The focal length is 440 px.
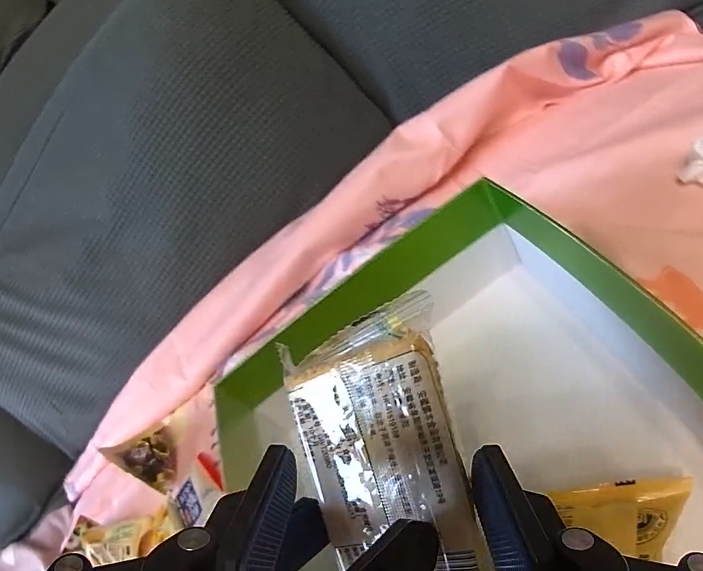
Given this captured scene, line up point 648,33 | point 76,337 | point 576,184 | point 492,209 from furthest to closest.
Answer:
point 76,337, point 648,33, point 576,184, point 492,209

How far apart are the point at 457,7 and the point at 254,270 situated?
326 mm

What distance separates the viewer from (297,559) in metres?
0.119

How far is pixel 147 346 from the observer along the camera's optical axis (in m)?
0.457

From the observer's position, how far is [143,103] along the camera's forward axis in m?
0.371

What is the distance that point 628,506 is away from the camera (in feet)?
0.413

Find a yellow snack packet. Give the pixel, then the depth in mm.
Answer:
(622, 510), 126 mm

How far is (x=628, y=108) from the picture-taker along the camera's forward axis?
301mm

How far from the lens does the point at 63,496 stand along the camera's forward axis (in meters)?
0.550

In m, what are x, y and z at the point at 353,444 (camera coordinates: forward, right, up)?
(0.117, 0.000, -0.044)

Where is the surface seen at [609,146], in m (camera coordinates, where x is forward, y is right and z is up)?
(0.285, 0.194, 0.113)

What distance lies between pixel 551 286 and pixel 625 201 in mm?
87

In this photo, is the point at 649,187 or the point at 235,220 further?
the point at 235,220

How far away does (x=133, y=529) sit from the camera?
0.332 m

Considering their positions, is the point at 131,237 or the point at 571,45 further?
the point at 131,237

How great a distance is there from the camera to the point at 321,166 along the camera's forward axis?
0.439 meters

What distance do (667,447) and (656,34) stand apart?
408mm

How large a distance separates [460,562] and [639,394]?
5.21 inches
